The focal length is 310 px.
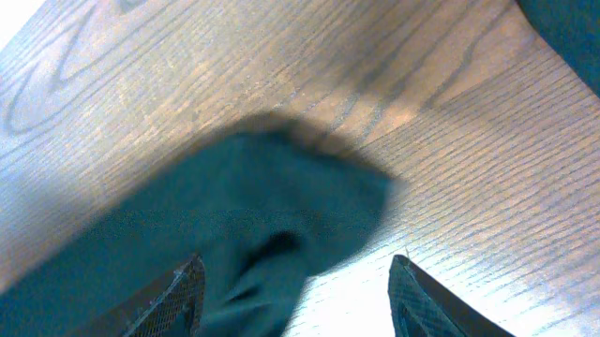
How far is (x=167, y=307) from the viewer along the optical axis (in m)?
0.070

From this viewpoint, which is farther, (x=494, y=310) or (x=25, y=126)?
(x=25, y=126)

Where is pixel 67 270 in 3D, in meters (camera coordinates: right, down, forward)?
(-0.261, 0.117, 0.341)

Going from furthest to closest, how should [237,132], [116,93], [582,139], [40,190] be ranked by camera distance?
[40,190] > [116,93] > [237,132] > [582,139]

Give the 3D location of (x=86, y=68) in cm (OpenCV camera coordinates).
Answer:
(-23.7, -11.1, 34.0)

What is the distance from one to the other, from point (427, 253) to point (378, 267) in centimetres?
3.6

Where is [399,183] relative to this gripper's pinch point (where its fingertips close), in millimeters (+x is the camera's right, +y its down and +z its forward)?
(74, -23, 123)

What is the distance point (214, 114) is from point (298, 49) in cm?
9.5

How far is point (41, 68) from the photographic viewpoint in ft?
1.212

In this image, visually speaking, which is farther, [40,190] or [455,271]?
[40,190]

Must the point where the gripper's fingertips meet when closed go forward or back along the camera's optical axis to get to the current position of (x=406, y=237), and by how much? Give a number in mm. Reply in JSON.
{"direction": "forward", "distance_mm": 121}

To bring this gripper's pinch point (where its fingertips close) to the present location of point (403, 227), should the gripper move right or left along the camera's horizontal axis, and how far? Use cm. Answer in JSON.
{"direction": "right", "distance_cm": 7.6}

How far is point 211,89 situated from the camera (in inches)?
10.93

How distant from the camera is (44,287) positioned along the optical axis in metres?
0.355

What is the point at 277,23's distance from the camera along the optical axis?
0.835 feet

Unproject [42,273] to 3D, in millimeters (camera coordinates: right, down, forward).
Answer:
(-302, 127, 358)

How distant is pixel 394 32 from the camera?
0.220 meters

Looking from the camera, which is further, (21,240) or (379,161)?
(21,240)

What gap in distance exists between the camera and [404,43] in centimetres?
21.7

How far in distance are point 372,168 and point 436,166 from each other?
43mm

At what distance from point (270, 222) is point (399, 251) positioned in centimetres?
9.9

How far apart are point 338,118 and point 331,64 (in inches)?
1.71

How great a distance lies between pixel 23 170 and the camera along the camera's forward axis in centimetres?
37.9

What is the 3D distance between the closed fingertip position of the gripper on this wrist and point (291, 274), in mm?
154

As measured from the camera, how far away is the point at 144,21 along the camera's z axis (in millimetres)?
309

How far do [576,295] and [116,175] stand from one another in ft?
1.279

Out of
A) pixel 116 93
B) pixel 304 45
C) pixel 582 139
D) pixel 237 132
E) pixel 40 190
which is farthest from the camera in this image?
pixel 40 190
